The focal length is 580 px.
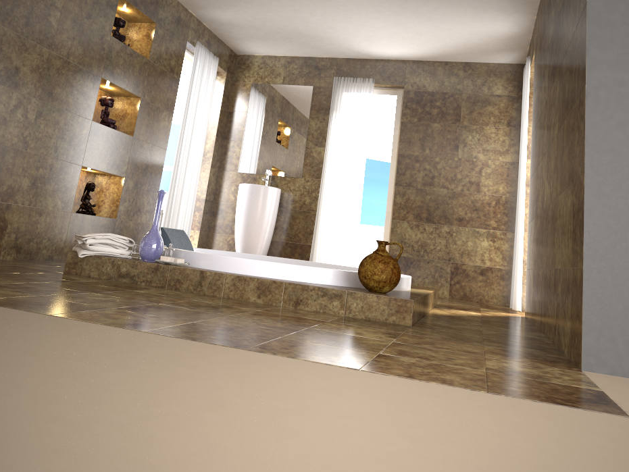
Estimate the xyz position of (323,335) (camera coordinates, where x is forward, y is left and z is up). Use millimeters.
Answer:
(2257, -33, -353)

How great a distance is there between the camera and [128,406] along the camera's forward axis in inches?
43.1

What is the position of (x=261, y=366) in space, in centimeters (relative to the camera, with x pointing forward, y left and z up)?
(157, 13, -32)

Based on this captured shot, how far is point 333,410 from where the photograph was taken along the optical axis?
1.24 m

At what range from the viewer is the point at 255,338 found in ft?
6.56

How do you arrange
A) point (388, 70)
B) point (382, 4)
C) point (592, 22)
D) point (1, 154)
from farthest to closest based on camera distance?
point (388, 70) → point (382, 4) → point (1, 154) → point (592, 22)

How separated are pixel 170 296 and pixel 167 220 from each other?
292 cm

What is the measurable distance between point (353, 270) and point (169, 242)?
58.7 inches

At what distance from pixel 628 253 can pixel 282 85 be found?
16.6 ft

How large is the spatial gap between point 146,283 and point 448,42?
3.87 metres

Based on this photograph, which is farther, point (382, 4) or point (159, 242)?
point (382, 4)

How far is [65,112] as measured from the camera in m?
4.22

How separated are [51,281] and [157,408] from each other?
209 centimetres

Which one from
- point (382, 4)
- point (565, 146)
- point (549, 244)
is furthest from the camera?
point (382, 4)

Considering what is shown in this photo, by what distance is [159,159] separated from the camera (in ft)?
18.2

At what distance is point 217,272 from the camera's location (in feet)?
10.7

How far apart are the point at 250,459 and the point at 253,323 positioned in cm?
144

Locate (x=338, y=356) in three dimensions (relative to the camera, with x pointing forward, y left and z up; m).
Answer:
(1.85, -0.07, -0.35)

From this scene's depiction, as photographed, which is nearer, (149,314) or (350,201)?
(149,314)

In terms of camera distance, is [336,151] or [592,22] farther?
[336,151]

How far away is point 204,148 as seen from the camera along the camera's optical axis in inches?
262

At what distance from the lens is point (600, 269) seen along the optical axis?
2201 millimetres

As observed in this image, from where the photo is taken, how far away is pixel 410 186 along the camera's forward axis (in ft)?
20.4
